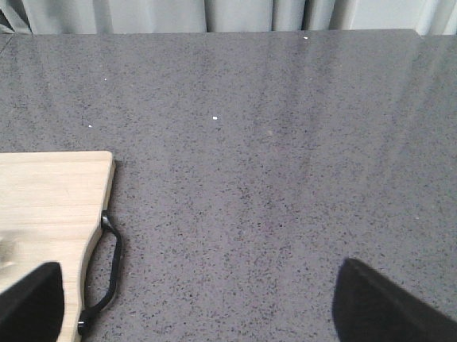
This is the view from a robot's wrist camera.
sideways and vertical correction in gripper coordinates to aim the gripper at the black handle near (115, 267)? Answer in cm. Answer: left 7.1, down 10.6
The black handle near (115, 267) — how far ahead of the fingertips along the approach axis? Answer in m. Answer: 0.175
